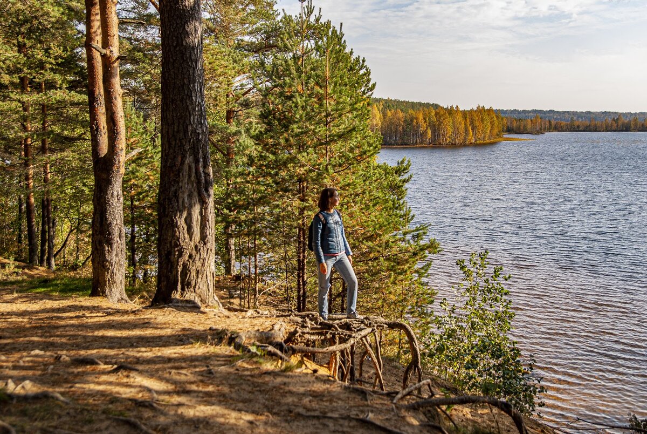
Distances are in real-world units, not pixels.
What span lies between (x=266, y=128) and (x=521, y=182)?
45663mm

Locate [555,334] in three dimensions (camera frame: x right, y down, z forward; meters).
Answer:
(7.75, 3.92, 14.70)

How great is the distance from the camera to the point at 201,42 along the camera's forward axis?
251 inches

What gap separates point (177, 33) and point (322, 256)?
12.1 ft

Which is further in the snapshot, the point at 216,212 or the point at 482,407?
the point at 216,212

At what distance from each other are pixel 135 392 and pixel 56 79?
46.9ft

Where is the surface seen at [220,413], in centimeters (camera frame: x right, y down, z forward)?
(-76, 145, 323)

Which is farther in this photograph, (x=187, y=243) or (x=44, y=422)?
(x=187, y=243)

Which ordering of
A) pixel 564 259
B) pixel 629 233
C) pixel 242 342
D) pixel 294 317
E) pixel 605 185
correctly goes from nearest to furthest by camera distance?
pixel 242 342, pixel 294 317, pixel 564 259, pixel 629 233, pixel 605 185

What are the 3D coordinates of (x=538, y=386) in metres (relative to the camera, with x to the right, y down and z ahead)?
(5.57, 4.38, 11.38)

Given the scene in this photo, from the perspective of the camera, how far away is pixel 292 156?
38.9 ft

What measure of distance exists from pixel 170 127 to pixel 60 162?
38.3ft

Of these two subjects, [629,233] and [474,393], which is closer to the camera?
[474,393]

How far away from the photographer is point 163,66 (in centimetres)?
618

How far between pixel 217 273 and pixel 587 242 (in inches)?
828

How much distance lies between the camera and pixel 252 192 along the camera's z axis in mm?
13070

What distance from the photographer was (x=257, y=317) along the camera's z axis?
231 inches

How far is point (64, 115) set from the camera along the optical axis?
15.6m

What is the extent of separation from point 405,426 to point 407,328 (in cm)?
237

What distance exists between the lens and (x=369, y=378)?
8.29m

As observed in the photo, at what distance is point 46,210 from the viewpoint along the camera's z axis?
17.0 metres

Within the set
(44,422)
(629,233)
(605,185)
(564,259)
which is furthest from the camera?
(605,185)

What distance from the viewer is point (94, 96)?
27.0 ft
